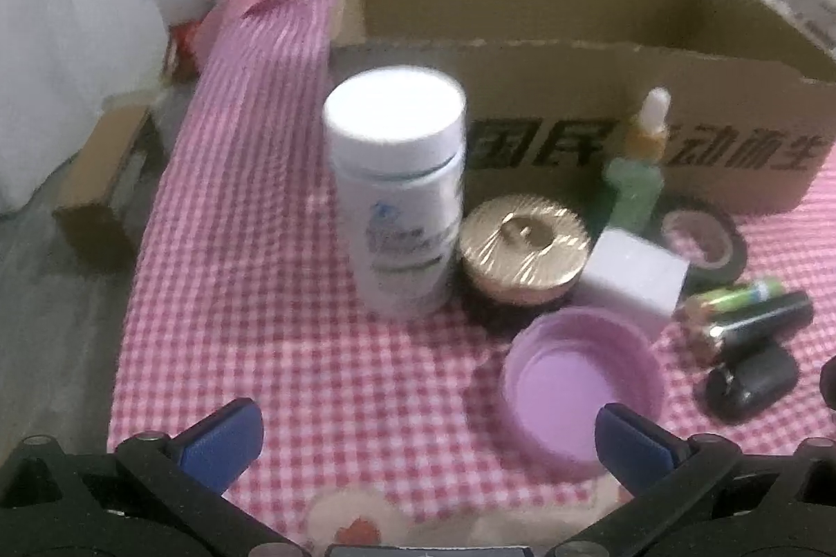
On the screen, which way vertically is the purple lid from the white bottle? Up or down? Down.
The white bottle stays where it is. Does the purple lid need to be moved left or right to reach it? Left.
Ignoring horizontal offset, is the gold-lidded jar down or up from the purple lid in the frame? Up.
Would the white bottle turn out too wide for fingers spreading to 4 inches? No.
